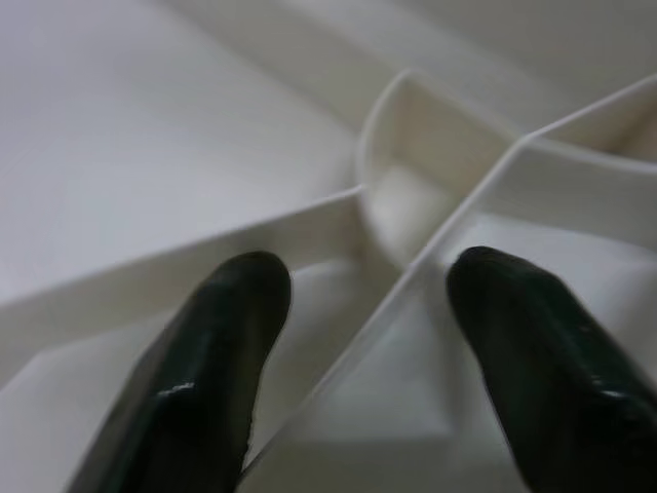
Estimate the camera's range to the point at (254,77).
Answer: I'd say 0.156 m.
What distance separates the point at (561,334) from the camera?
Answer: Somewhere near 0.063 m.
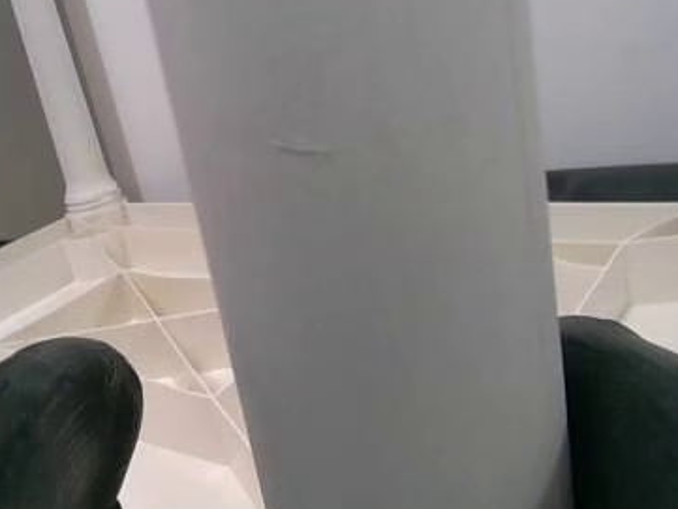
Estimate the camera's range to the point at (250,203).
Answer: I'd say 0.070 m.
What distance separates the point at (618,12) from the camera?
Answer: Somewhere near 0.500 m.
